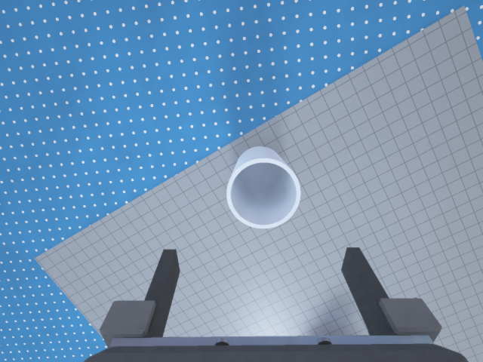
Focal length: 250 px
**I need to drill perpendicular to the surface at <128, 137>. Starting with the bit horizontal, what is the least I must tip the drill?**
90°.

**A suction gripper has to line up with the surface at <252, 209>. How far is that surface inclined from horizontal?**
89°.

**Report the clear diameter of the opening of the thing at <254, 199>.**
0.041 metres.

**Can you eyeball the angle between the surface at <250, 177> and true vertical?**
90°.

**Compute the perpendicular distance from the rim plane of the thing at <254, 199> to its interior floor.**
0.068 metres.

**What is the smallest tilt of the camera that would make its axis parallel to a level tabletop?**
75°.

